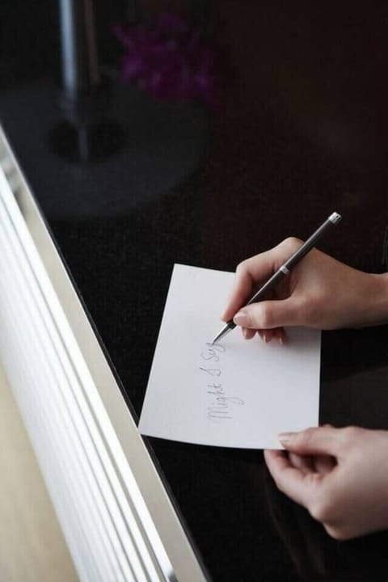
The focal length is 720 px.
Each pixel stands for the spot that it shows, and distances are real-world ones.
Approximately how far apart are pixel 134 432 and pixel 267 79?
597 mm

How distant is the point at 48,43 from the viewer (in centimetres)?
113

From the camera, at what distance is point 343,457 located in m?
0.63

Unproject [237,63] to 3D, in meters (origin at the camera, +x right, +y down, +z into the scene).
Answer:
(0.06, -0.34, 1.08)

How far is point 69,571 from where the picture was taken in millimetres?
1202

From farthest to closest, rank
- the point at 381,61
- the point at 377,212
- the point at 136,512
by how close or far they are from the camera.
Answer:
the point at 381,61 > the point at 377,212 > the point at 136,512

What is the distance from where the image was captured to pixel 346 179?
3.06ft

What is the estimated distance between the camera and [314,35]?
43.9 inches

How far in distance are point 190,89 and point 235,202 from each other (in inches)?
9.3

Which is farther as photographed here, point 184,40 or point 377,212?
point 184,40

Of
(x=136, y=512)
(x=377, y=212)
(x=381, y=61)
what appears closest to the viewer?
(x=136, y=512)

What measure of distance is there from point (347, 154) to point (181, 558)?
1.86 ft

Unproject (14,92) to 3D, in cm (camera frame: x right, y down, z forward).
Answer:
(-27, -29, 106)

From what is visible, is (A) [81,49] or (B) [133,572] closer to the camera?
(B) [133,572]

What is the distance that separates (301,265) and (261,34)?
508 mm

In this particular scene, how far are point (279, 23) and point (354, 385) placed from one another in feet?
2.15

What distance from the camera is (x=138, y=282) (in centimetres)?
82

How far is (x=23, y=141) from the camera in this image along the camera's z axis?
39.1 inches

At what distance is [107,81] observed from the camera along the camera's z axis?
1.08 m

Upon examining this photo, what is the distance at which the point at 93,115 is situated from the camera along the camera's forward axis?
103cm

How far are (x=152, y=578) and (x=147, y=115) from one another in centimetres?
61

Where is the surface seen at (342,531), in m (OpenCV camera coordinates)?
(0.13, 0.21, 0.62)

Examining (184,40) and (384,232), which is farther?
(184,40)
